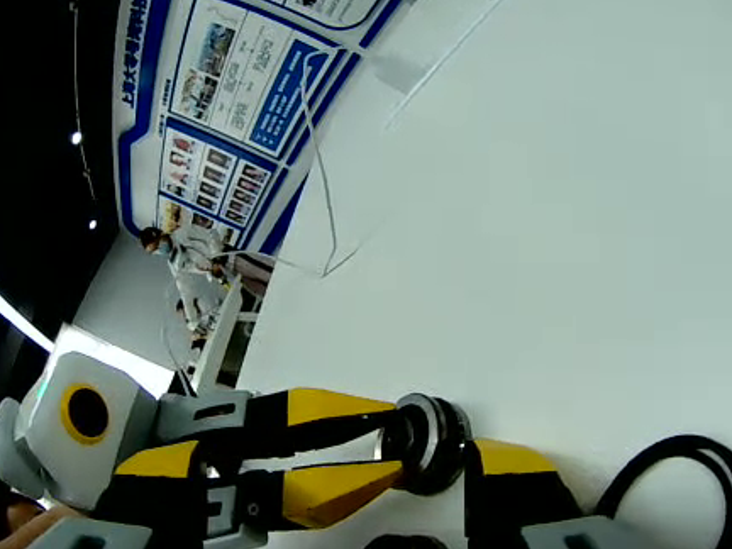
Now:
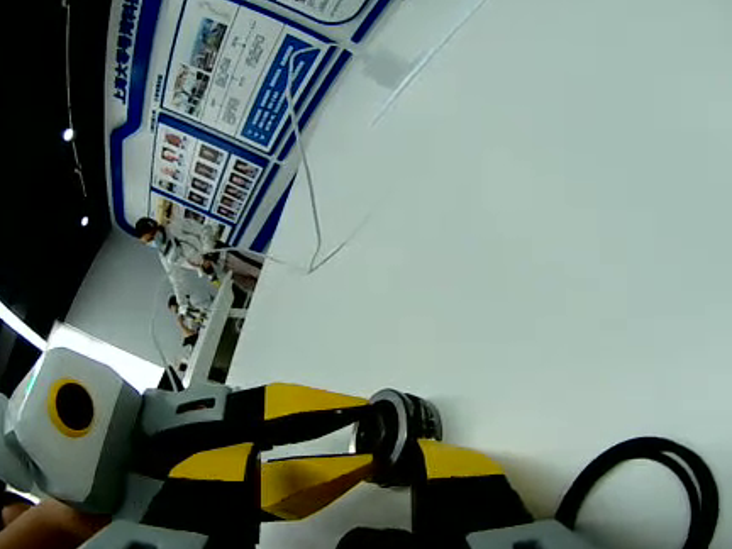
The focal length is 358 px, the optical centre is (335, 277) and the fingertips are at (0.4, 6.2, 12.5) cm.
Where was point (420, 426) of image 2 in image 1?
[450, 430]
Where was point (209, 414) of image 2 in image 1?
[228, 420]
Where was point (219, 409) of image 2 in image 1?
[239, 414]
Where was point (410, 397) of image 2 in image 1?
[439, 401]
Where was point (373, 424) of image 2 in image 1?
[401, 429]
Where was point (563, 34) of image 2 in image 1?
[578, 39]
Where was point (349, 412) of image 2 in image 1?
[376, 417]
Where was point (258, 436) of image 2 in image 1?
[280, 442]
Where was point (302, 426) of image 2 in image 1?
[326, 431]
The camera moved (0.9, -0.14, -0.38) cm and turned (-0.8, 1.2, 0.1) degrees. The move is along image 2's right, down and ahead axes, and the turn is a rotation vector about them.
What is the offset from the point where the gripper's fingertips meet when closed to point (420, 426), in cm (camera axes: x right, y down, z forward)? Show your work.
Match in image 1: (450, 430)
Lens distortion: too large to triangulate
Depth ≈ 12.9 cm
Right of the camera ≈ 3.3 cm
Down from the camera ≈ 5.9 cm
From the fingertips = (right, down, depth) − fingertips = (3.3, 5.9, 12.9) − (0.4, 6.2, 12.5) = (2.9, -0.3, 0.4) cm
Is that point where the fingertips would close? maybe
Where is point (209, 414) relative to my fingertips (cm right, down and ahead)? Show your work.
Match in image 1: (228, 420)
Lens distortion: too large to triangulate
Depth ≈ 15.6 cm
Right of the camera ≈ -6.1 cm
Down from the camera ≈ 6.6 cm
From the fingertips = (right, down, depth) − fingertips = (-6.1, 6.6, 15.6) − (0.4, 6.2, 12.5) = (-6.5, 0.4, 3.1) cm
Is that point where the fingertips would close? no
